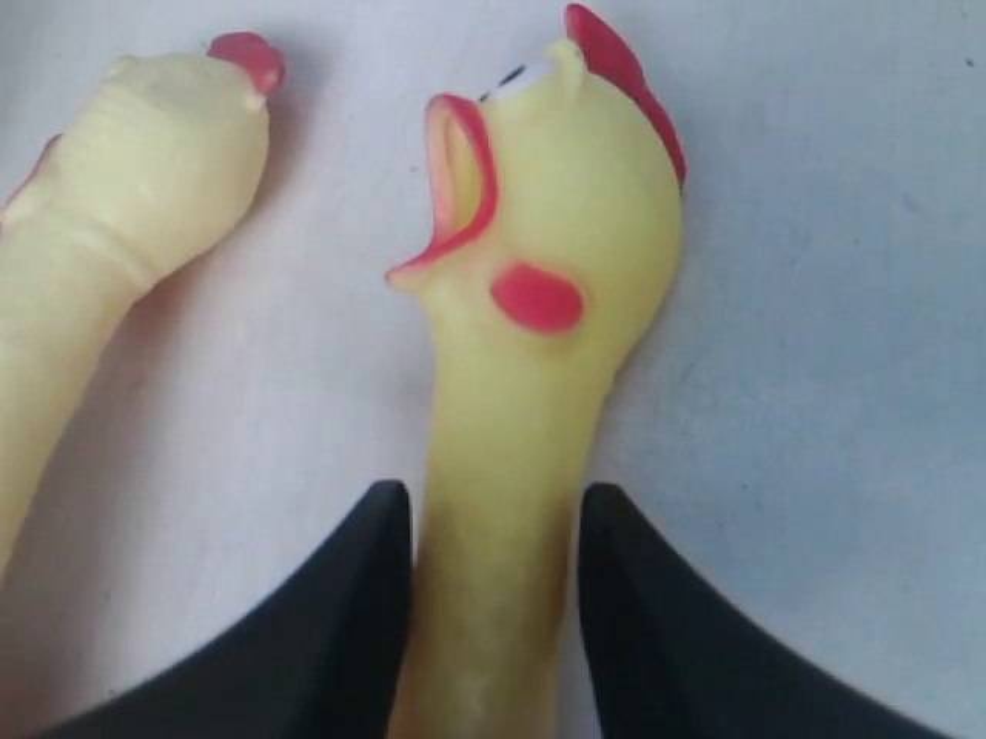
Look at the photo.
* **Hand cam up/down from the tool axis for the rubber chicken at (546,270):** up
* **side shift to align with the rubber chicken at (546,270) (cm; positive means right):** 0.7
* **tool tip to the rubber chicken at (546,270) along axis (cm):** 1.1
